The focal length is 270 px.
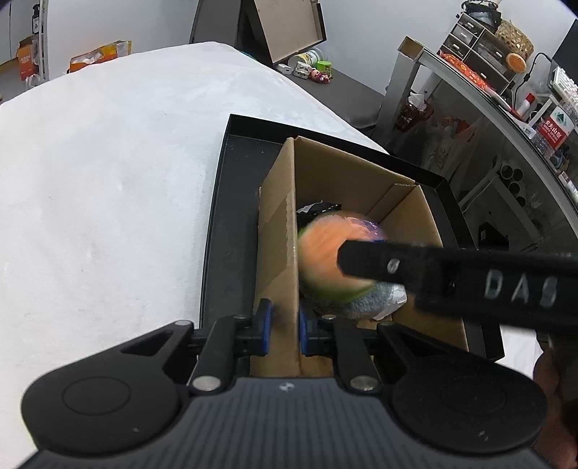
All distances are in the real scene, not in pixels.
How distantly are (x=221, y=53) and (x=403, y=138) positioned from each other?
2.319 feet

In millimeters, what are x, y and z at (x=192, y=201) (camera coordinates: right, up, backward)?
(-101, 43, -280)

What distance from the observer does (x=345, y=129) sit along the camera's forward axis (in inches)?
18.89

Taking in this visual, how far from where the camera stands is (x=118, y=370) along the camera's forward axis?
0.057 m

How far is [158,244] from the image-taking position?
23.9 centimetres

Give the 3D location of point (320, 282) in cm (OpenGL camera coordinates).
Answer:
(2.5, -3.0, -19.4)

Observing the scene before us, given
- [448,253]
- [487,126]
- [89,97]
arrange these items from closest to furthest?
1. [448,253]
2. [89,97]
3. [487,126]

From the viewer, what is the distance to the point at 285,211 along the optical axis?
183 mm

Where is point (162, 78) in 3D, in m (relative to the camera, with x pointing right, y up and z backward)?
(-0.241, 0.316, -0.414)

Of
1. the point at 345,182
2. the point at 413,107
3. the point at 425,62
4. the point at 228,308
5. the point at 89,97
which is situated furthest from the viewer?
the point at 413,107

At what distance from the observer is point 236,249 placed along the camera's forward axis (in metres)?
0.265

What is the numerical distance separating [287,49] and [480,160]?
2.225ft

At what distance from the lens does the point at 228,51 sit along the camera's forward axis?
56.1 cm

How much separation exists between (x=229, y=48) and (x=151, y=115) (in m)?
0.404

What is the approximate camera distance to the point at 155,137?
31.9cm

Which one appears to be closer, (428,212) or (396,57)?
(428,212)

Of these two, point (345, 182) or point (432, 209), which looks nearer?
point (345, 182)

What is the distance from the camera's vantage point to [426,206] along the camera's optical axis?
0.244 m

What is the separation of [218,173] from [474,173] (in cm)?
76.5

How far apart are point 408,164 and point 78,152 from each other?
20.53 inches

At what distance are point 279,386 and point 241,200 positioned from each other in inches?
10.28

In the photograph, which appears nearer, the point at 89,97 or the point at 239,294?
the point at 239,294

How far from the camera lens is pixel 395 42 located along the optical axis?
2.299ft
